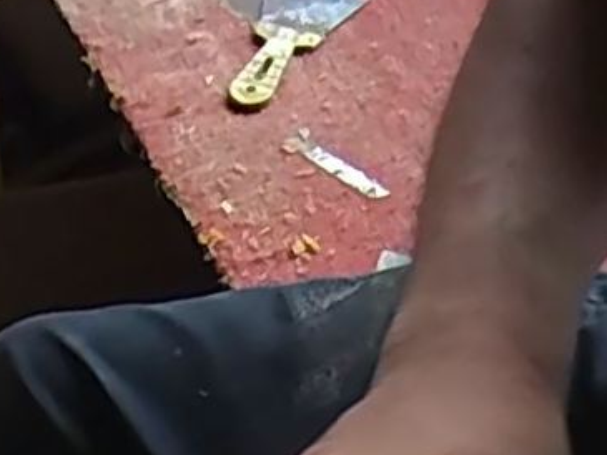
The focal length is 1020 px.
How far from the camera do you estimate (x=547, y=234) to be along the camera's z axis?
331 millimetres

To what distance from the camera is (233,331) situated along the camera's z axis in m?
0.523

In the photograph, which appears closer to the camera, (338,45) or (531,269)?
(531,269)

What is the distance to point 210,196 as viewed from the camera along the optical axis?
758 mm

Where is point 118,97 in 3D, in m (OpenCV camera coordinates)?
(-0.151, -0.107, 0.840)

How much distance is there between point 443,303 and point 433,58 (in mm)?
620

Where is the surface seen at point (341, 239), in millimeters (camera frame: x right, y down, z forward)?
(27, 9, 728)

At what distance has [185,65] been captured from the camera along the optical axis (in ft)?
2.879

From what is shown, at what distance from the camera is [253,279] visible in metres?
0.703

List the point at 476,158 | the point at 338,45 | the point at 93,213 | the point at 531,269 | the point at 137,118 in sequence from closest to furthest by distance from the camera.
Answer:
the point at 531,269, the point at 476,158, the point at 137,118, the point at 338,45, the point at 93,213

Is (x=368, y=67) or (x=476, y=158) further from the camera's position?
(x=368, y=67)

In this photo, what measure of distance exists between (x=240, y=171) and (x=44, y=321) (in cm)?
24.7

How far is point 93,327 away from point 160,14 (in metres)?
0.454

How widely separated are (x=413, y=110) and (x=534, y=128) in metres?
0.486

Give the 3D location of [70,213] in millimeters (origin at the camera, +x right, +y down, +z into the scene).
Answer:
(-241, -15, 1068)

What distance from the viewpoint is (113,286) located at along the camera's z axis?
1134 millimetres

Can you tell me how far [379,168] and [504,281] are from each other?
479mm

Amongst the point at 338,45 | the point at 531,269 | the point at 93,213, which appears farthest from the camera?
the point at 93,213

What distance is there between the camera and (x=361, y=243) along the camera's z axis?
72.6 cm

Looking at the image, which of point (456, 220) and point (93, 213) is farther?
point (93, 213)

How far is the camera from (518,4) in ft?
1.294

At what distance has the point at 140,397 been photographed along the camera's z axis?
0.506 metres

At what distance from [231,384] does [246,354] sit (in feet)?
0.057
